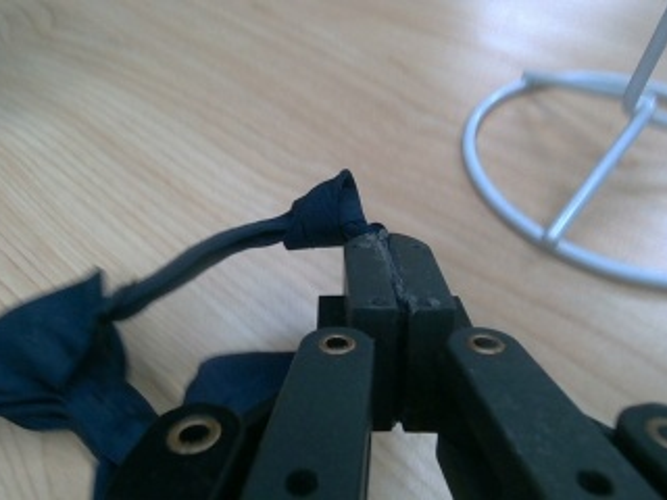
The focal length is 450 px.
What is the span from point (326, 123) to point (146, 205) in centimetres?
8.9

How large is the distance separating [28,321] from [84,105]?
152 millimetres

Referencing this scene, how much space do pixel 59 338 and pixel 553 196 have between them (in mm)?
180

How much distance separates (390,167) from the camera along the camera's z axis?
19.6 cm

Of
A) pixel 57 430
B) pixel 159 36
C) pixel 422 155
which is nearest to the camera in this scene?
pixel 57 430

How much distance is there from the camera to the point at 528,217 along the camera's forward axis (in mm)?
175

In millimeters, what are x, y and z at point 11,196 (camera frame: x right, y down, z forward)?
(-134, -22, 191)

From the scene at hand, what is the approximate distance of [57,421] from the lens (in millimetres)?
110

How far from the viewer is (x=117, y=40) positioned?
279 millimetres

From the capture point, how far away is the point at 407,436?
0.125 m

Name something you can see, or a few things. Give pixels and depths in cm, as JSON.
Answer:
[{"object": "bow", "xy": [21, 361], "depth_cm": 11.3}]

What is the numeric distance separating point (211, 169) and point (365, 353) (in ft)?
0.492

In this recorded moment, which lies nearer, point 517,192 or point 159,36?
point 517,192

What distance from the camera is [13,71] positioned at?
0.850 ft

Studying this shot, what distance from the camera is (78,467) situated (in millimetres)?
110

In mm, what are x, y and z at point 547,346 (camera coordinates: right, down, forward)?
(67, 31, 140)

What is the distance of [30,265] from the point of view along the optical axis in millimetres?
167

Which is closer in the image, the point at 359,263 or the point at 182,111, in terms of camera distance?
the point at 359,263
